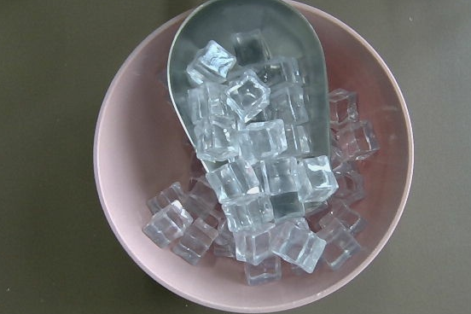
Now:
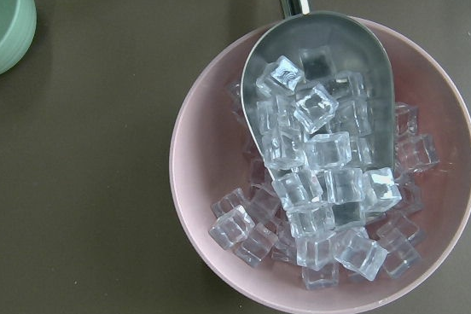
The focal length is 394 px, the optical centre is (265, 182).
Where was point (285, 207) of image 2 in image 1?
[221, 200]
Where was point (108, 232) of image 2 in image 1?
[42, 234]
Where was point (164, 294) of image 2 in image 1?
[104, 297]
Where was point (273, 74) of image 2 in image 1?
[202, 60]
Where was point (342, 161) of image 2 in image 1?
[276, 150]
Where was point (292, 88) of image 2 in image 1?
[224, 75]
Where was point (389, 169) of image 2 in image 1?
[326, 157]
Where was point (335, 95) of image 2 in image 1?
[269, 82]
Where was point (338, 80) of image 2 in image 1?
[272, 66]
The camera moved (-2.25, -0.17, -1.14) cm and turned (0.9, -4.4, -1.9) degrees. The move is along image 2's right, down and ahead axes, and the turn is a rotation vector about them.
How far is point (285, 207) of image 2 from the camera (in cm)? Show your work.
Match in image 1: (221, 200)
Lens distortion: small
Without the rotation = (221, 200) rotated by (-0.9, 4.4, 1.9) degrees = (251, 205)
Disparity in x = 251 - 285 = -34 px
Pixels from centre = 251 - 265 = -14 px
Depth = (focal length * move right - pixels from centre * move ahead) / disparity = (394 * (-2.25) - (-14) * (-1.14)) / (-34) = (-886.5 - 15.96) / (-34) = -902.46 / (-34) = 26.5 cm
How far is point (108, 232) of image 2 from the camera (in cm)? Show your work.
Match in image 1: (42, 234)
Lens distortion: small
Without the rotation = (42, 234) rotated by (-0.9, 4.4, 1.9) degrees = (78, 231)
Disparity in x = 78 - 108 = -30 px
Pixels from centre = 78 - 265 = -187 px
Depth = (focal length * move right - pixels from centre * move ahead) / disparity = (394 * (-2.25) - (-187) * (-1.14)) / (-30) = (-886.5 - 213.18) / (-30) = -1099.68 / (-30) = 36.7 cm
